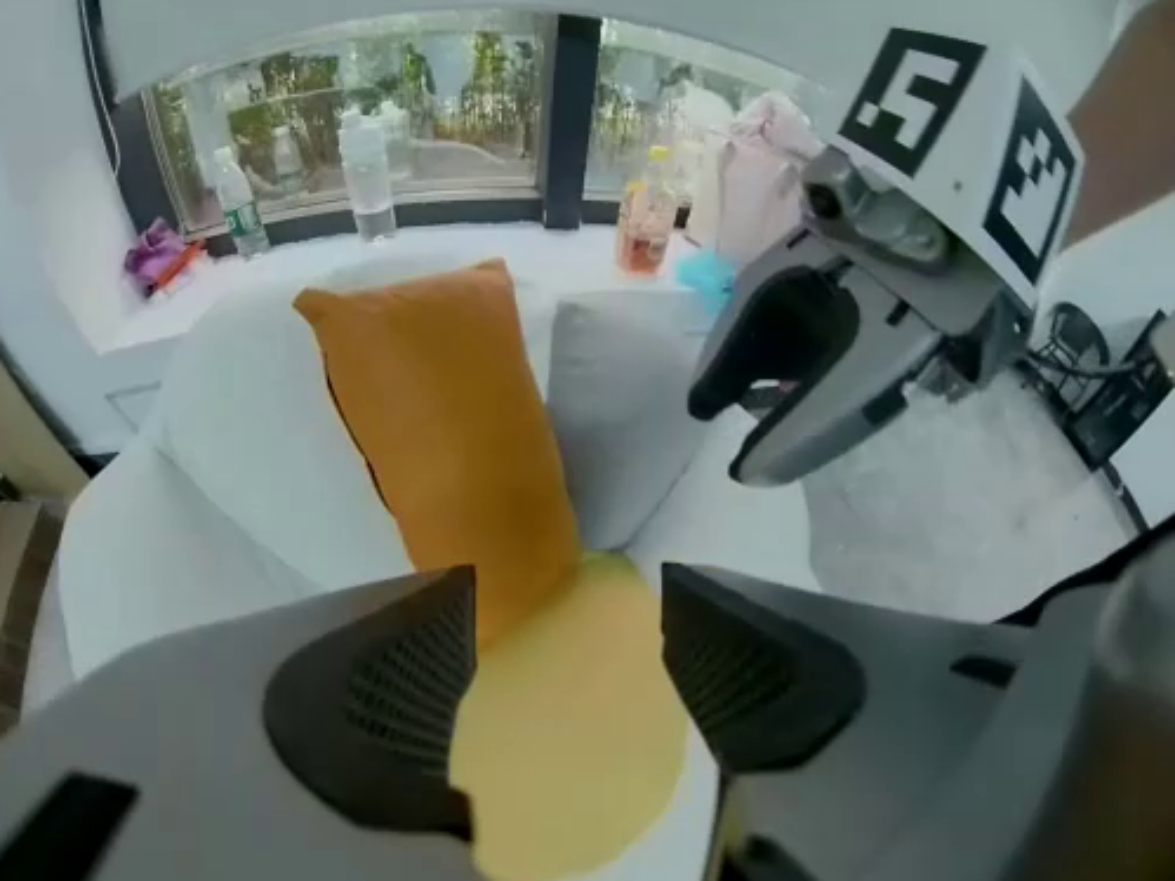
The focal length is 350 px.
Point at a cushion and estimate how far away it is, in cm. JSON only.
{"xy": [436, 432], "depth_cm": 29.2}
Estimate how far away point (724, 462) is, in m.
0.465
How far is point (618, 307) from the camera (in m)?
0.510
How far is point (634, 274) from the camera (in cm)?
60.9
